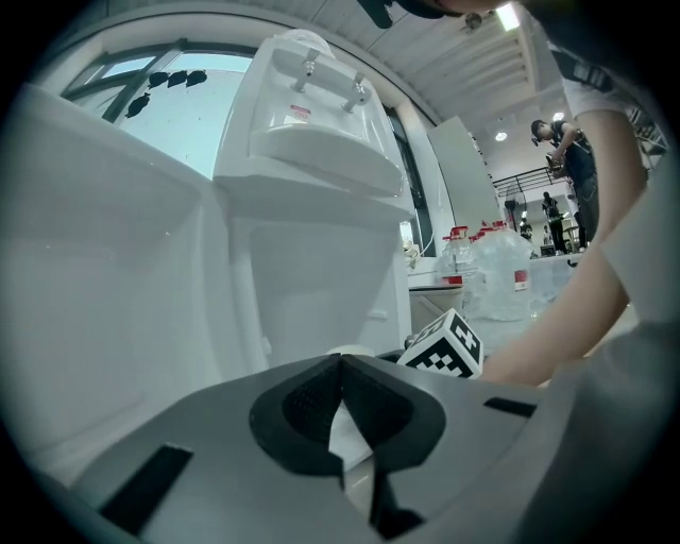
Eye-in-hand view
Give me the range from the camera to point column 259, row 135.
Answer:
About 123 mm.
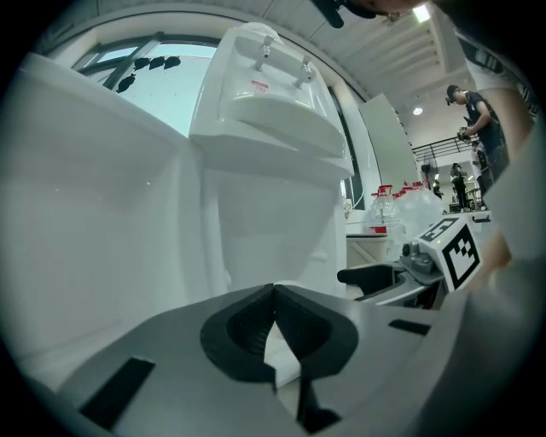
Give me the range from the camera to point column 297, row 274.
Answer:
About 352 mm.
